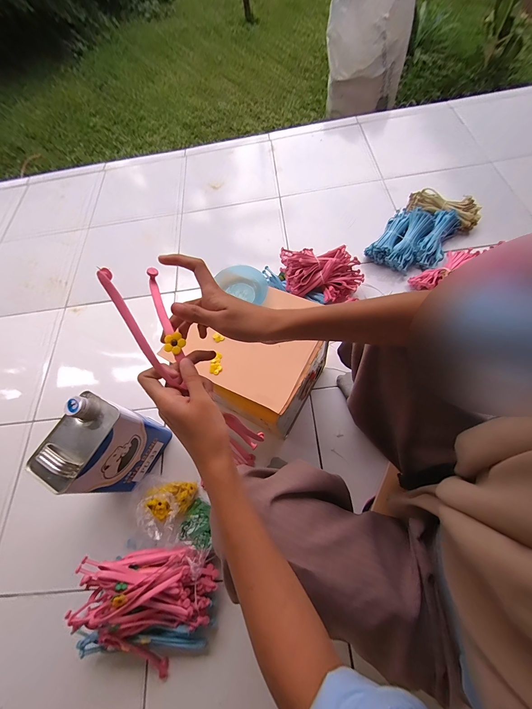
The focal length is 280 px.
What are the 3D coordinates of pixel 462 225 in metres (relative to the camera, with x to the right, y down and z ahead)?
(0.596, -0.390, 0.848)

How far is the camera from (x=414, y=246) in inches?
32.26

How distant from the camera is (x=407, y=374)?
1.146ft

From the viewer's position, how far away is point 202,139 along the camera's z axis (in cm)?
170.5

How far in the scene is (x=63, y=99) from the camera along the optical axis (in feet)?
6.413

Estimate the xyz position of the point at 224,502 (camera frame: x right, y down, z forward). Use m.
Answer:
(-0.037, 0.134, 0.254)

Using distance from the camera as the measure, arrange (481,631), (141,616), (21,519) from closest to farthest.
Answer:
1. (481,631)
2. (141,616)
3. (21,519)

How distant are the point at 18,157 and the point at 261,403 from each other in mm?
2352

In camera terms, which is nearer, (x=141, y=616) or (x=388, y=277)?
(x=141, y=616)

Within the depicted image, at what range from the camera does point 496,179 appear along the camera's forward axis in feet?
3.180

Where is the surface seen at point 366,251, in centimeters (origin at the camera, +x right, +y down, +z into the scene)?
(30.8, -31.6, 85.9)

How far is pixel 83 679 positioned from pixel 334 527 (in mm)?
715

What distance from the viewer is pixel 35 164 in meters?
1.707

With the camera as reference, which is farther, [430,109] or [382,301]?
[430,109]

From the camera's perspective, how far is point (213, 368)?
1.757 feet

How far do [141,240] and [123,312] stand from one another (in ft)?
3.029

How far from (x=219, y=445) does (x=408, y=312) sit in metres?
0.236

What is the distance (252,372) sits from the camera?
531 millimetres

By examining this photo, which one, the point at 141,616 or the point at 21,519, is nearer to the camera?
the point at 141,616

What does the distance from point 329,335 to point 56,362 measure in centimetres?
89.2

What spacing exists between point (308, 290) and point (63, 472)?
70.7cm

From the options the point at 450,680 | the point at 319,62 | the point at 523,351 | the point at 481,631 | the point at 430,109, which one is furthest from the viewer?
the point at 319,62

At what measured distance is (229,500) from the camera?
25.7cm
